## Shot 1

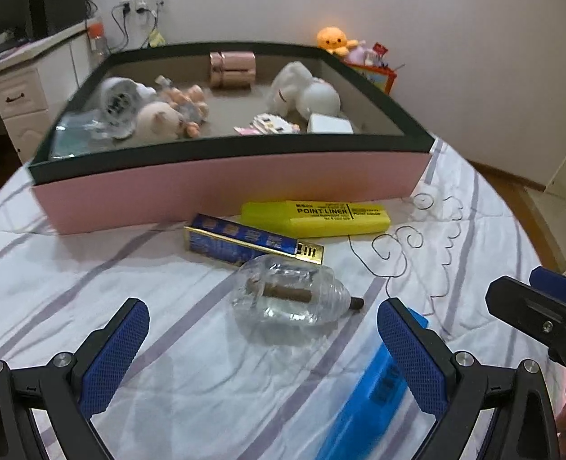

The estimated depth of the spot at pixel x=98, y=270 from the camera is 135 mm.
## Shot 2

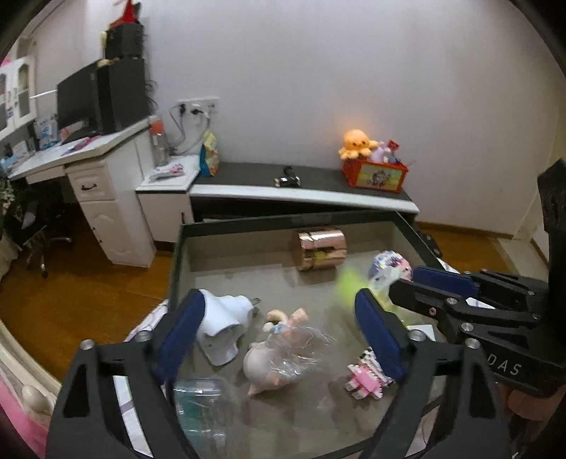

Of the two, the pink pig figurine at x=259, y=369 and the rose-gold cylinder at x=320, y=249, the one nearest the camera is the pink pig figurine.
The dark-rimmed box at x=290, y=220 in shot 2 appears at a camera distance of 246 mm.
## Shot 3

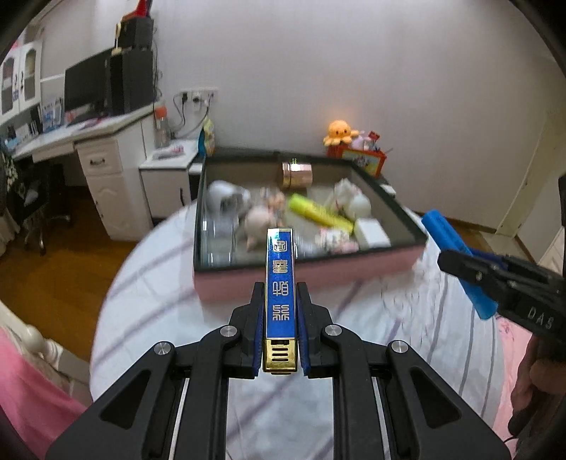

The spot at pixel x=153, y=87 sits 932 mm from the camera.
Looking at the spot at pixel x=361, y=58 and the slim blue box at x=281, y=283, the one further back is the spot at pixel x=361, y=58.
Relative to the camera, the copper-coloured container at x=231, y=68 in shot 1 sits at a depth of 269 mm.
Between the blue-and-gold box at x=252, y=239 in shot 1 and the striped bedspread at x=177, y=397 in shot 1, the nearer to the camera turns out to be the striped bedspread.
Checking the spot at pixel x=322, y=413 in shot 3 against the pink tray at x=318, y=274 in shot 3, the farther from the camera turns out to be the pink tray at x=318, y=274 in shot 3.
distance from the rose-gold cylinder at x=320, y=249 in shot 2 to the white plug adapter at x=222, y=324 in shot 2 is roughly 132 mm
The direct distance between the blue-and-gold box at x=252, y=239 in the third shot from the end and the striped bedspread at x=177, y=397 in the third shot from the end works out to 91 mm.
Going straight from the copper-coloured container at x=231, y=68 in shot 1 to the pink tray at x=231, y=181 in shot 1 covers 191 mm.
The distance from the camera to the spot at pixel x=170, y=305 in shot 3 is 191 mm.
